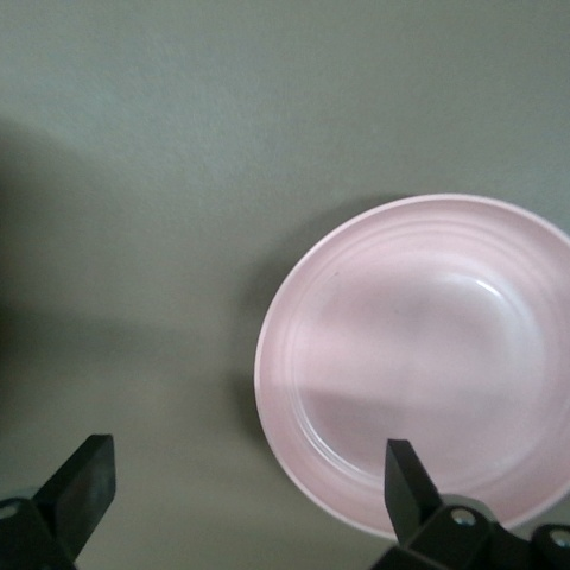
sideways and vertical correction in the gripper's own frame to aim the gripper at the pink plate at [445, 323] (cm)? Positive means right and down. (10.9, -3.3)
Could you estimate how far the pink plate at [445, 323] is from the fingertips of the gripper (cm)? 15.8
